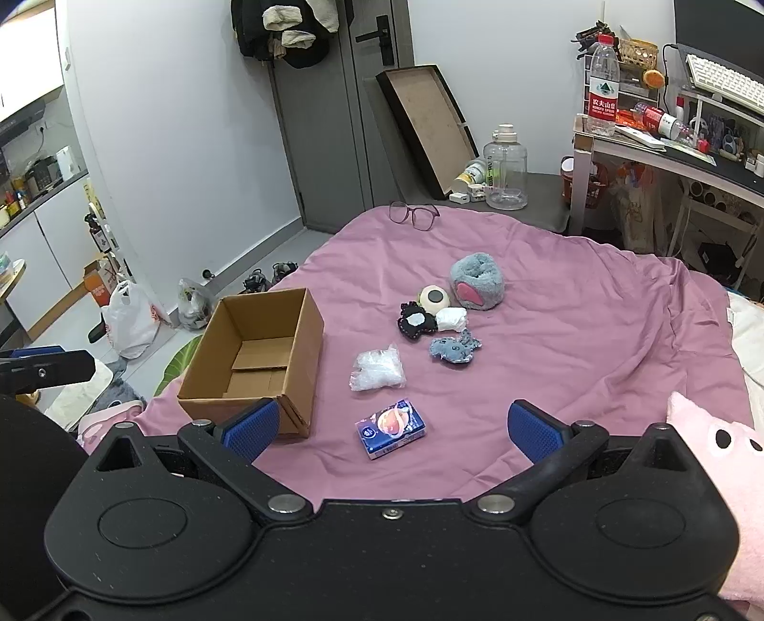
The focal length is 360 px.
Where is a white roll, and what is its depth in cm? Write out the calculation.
Location: (451, 319)
Edge pixels: (435, 319), (467, 319)
Size in the image = 467 - 435 = 32 px
Actual size ≈ 4.8 cm
Depth = focal length * actual size / size in the image = 360 * 4.8 / 32 = 54.0 cm
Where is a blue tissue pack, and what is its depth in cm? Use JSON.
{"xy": [390, 429], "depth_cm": 39.6}
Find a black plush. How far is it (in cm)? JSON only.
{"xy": [417, 321], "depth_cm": 53.8}
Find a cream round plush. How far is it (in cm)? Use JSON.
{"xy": [433, 297], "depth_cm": 57.2}
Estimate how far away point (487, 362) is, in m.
0.47
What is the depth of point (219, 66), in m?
1.14
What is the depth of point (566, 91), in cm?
86.7
